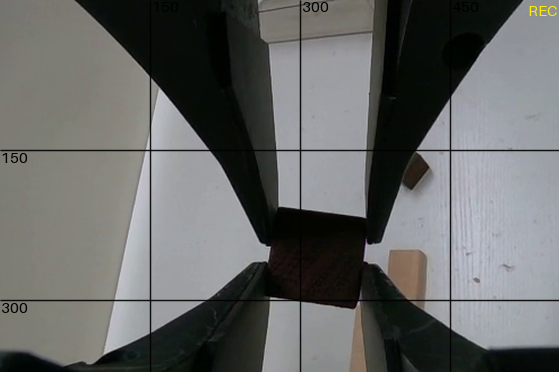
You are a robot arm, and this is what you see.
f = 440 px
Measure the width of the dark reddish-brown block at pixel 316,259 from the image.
0.029 m.
